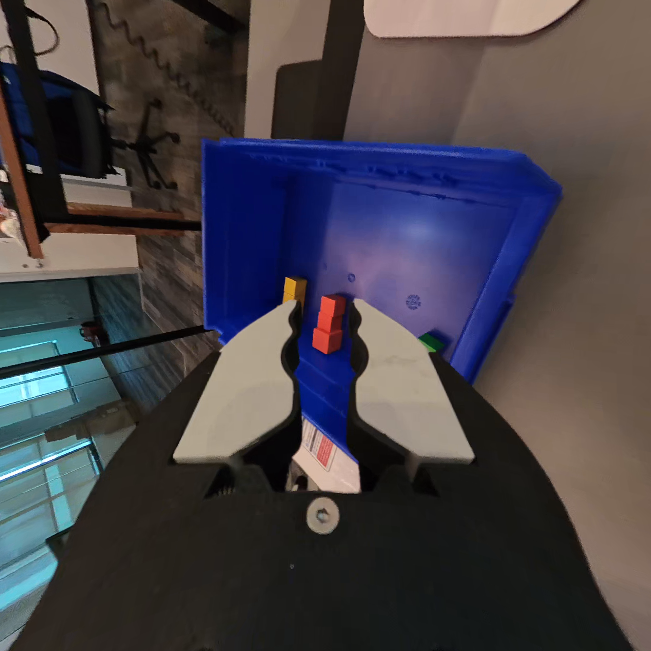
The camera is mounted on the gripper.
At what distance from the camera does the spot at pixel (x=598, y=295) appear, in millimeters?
177
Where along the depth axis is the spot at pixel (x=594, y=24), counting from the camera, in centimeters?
15.5
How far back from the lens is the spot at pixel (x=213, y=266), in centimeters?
32.5
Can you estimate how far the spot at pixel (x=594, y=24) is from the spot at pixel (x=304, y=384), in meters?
0.316
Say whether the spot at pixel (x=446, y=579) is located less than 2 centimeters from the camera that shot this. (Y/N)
N
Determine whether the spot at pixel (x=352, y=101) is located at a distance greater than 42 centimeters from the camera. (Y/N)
N
